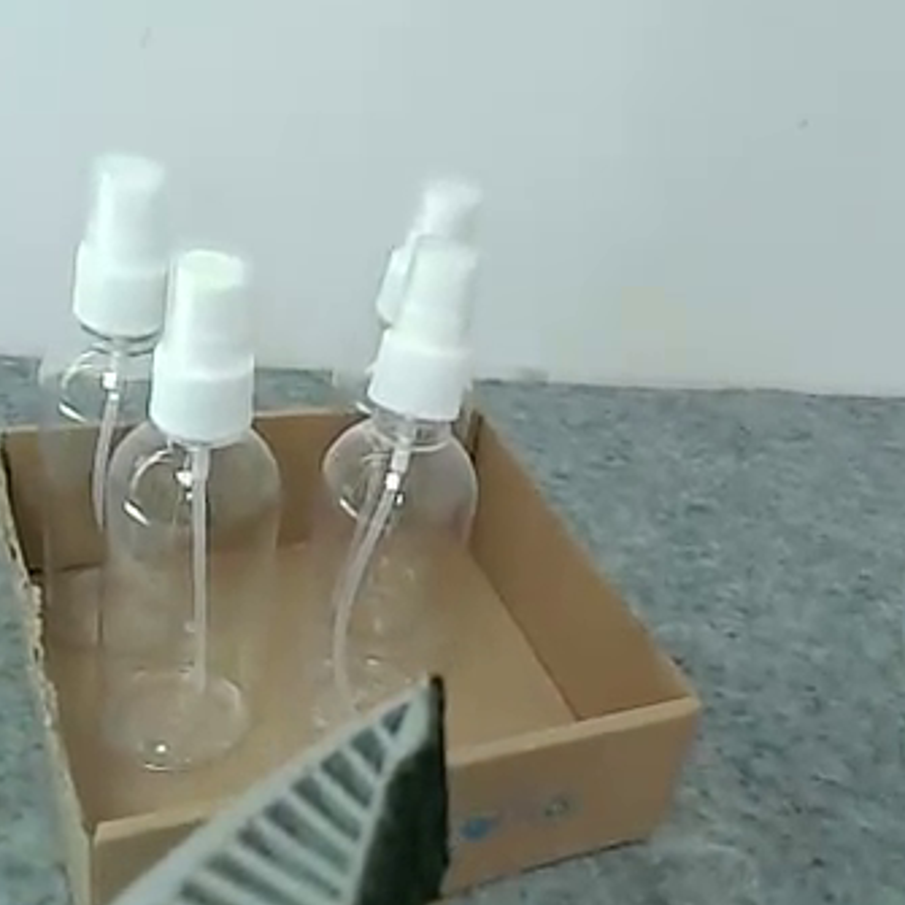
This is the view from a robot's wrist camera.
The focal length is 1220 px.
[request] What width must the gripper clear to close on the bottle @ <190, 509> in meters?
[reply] 0.040 meters or so.
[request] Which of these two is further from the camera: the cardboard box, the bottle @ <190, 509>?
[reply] The cardboard box is more distant.
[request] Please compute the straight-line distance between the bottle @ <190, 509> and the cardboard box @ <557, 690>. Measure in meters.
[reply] My estimate is 0.146 meters.
